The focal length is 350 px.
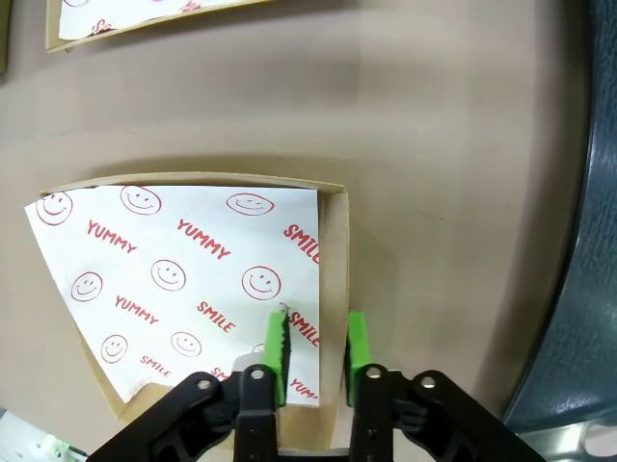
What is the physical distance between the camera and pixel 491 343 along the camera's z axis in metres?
0.16

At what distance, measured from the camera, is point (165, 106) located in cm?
13.3

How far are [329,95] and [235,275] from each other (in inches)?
3.41

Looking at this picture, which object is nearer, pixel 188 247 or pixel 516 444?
pixel 516 444

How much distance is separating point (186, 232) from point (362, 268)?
0.252 ft

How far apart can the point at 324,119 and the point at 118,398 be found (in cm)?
18.8

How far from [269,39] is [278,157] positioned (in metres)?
0.05

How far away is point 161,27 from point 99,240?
9.7 cm

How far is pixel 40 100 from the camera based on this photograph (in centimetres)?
13.6

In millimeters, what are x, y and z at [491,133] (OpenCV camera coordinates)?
(72, -42, 122)

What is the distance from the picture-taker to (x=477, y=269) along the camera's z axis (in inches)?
5.66

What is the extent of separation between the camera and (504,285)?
14.5 centimetres

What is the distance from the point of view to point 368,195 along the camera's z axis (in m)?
0.14

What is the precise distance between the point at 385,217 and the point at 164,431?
0.11 m

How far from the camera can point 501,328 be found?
6.05 inches

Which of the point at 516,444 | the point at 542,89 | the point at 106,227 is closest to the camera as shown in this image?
the point at 516,444

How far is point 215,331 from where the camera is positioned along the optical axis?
170mm

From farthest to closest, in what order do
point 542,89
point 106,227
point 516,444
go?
1. point 106,227
2. point 542,89
3. point 516,444

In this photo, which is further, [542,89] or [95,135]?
[95,135]

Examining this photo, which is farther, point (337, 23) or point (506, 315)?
point (506, 315)

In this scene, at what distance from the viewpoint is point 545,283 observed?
0.14 metres

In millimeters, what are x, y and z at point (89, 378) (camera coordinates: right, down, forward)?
(-162, 103, 207)

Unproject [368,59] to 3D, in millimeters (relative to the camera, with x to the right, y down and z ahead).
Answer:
(22, -68, 118)
